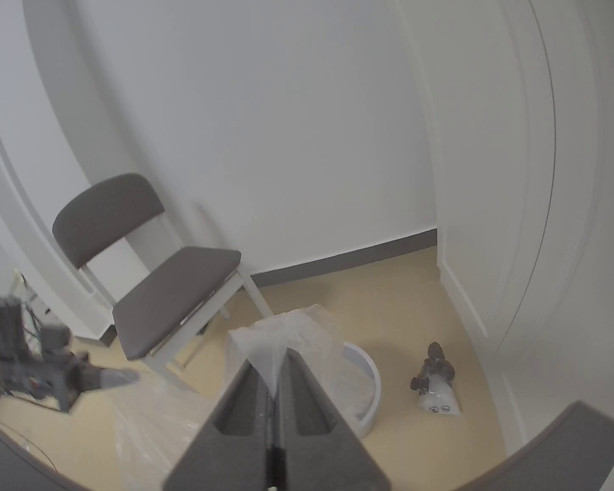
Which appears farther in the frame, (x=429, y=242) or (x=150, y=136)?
(x=429, y=242)

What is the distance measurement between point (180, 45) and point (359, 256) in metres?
1.12

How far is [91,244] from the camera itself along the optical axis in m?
0.49

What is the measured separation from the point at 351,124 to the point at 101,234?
922 mm

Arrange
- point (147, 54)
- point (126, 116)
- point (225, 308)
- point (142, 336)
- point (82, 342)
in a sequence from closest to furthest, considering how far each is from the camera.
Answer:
point (142, 336) < point (147, 54) < point (126, 116) < point (225, 308) < point (82, 342)

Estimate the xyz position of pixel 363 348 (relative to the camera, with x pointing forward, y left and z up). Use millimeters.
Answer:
(696, -195, -341)

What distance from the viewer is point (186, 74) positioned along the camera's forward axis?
57.9 cm

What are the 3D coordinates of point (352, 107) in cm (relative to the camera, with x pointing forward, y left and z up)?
(66.1, -16.5, 45.9)

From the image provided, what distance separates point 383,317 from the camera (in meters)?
0.77

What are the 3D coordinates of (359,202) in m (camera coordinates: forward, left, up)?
(0.858, -0.210, 0.167)

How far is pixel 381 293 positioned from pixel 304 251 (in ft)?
1.23

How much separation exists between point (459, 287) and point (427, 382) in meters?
0.28

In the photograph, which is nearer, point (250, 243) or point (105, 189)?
point (105, 189)

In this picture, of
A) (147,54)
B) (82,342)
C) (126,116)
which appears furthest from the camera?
(82,342)

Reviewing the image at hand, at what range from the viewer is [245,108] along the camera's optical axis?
2.181ft

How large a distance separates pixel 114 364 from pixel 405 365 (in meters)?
1.46

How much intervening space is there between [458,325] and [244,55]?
112.5 cm

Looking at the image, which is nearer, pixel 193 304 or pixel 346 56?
pixel 193 304

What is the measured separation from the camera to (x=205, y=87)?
24.15 inches

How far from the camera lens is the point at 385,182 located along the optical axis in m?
0.81

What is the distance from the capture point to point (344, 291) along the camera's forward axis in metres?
0.94

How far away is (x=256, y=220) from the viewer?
3.004 ft

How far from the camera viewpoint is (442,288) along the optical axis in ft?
2.53
